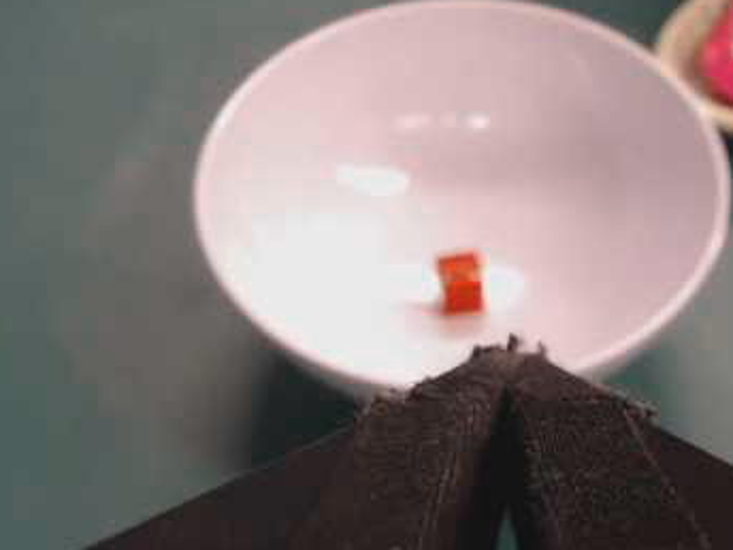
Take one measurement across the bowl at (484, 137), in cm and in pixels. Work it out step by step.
Physical size: about 13.0 cm
Edge pixels: (195, 209), (728, 170)
Size in pixels = sqrt((728 - 195)^2 + (209 - 170)^2) = 534 px
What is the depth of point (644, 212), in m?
0.360
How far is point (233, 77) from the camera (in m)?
0.431
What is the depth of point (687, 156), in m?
0.347
